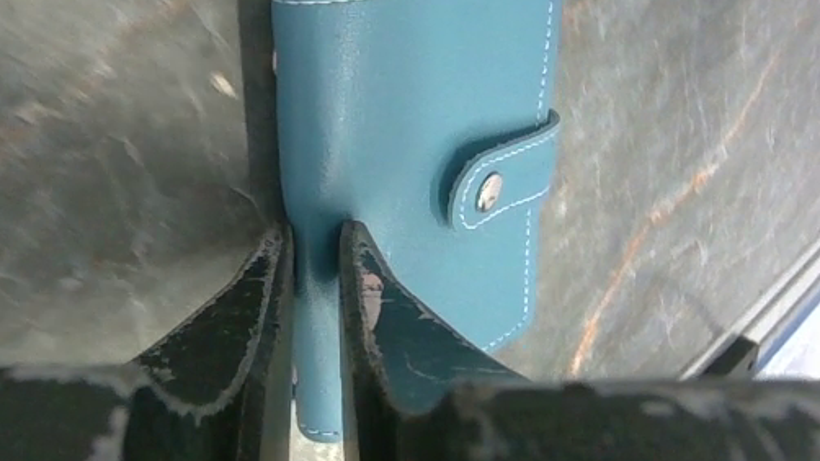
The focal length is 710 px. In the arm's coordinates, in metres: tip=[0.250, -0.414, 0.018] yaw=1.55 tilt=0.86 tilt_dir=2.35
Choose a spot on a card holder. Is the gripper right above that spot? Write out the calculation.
Card holder: pixel (422, 133)
Going straight down, the gripper lands at: (289, 225)
Offset right in the picture ≈ 0.020 m
Offset up in the picture ≈ 0.021 m
Picture right, in the arm's axes = (cos(yaw), sin(yaw)) = (cos(1.55), sin(1.55)) = (0.021, 1.000)
Picture up, in the arm's axes = (-sin(yaw), cos(yaw)) = (-1.000, 0.021)
Move = offset right × picture right + offset up × picture up = 0.020 × (0.021, 1.000) + 0.021 × (-1.000, 0.021) = (-0.021, 0.020) m
Goal = tip + move = (0.250, -0.414) + (-0.021, 0.020) = (0.229, -0.394) m
Distance to move = √((-0.021)² + 0.020²) = 0.029 m
Lined up (within 0.02 m)? 0.029 ≥ 0.02, so no
